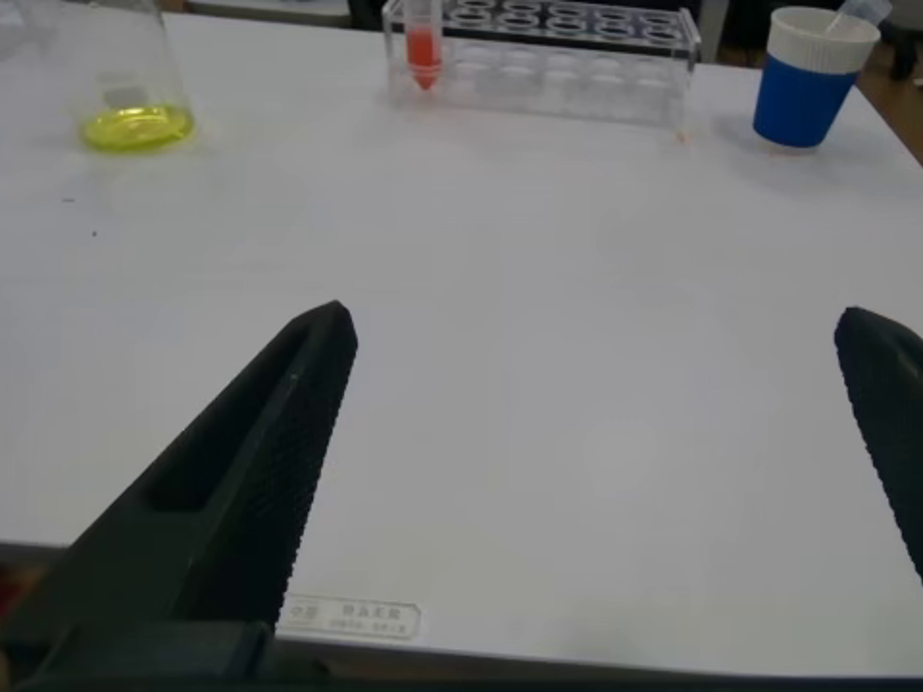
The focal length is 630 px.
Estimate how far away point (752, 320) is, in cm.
34.8
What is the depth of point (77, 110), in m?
0.405
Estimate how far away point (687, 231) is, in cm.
40.7
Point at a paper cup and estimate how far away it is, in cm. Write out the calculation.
Location: (816, 60)
Opposite edges: (764, 70), (851, 85)
Span in pixels = sqrt((851 - 764)^2 + (85 - 70)^2) = 88 px
Physical span ≈ 6.4 cm
Distance from the camera = focal length * physical span / span in pixels = 630 * 6.4 / 88 = 45.8 cm
